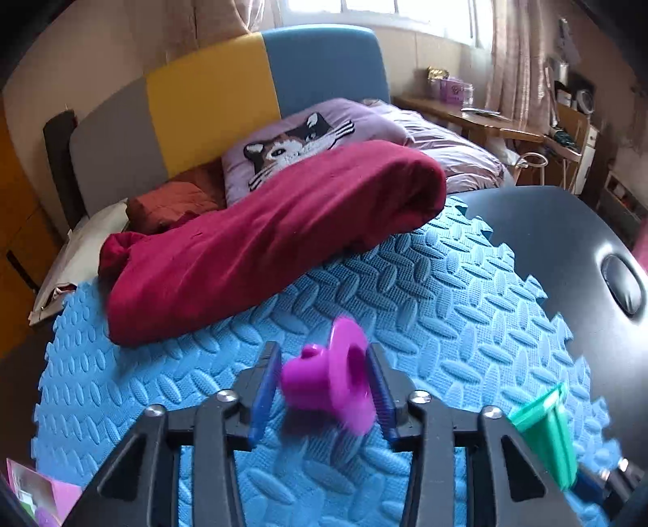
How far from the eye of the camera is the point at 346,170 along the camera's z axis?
18.5 cm

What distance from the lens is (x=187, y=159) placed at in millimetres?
592

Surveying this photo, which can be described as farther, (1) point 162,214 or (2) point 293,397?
(1) point 162,214

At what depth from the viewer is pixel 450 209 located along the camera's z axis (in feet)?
0.798

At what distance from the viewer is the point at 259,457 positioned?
0.362 feet

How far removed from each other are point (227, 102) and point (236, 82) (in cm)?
6.9

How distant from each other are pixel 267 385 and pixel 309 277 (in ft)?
0.382

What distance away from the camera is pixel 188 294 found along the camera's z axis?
0.161 metres

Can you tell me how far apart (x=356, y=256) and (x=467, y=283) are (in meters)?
0.095

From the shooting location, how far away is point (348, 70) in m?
0.551

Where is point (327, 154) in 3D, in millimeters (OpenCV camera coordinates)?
(6, -133, 234)

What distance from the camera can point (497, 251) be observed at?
195 millimetres

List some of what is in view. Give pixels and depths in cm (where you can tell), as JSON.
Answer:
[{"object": "dark red folded cloth", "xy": [262, 244], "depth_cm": 17.0}, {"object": "pink box", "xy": [28, 490]}, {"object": "bed headboard", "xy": [227, 101], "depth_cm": 52.6}, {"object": "blue foam mat", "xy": [405, 307], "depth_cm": 16.7}, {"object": "cat-print pillow", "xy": [308, 138], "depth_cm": 47.0}, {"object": "wooden desk", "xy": [477, 120], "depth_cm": 57.9}]

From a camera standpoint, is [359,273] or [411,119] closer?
[359,273]

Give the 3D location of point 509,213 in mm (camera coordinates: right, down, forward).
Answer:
(260, -97, 262)

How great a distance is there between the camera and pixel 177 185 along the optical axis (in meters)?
0.435

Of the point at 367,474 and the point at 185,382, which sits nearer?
the point at 367,474

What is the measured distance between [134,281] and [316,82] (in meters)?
0.723
